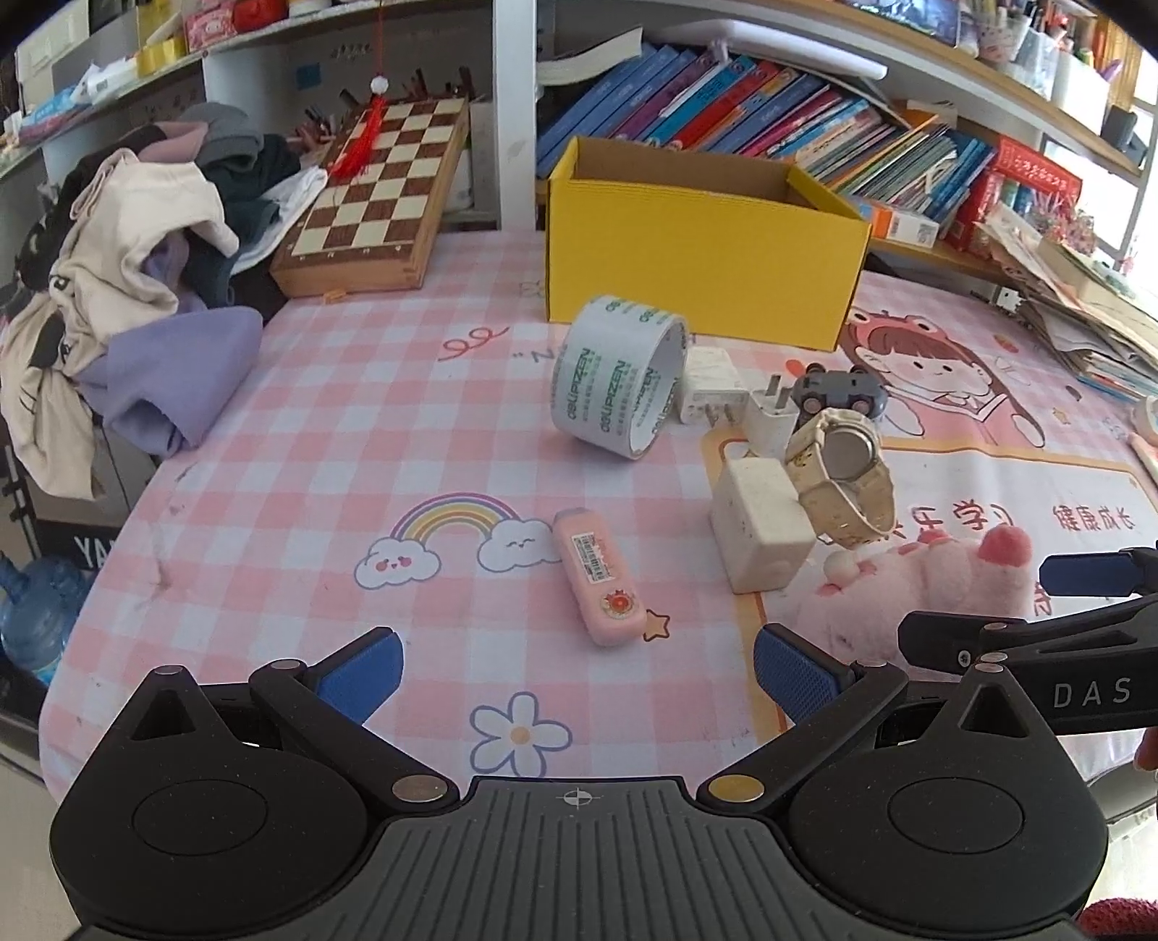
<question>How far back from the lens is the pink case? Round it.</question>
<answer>23 centimeters</answer>
